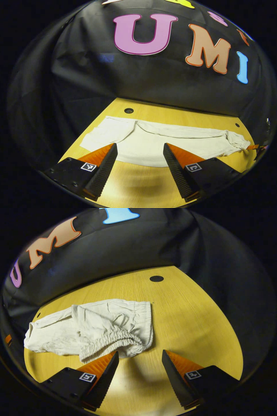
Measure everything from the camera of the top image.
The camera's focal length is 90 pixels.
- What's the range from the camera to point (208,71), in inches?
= 12.9
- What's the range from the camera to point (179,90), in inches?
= 17.1
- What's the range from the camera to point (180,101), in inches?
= 18.7
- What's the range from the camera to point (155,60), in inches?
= 14.3
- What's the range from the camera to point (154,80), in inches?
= 17.1
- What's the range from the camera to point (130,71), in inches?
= 16.7
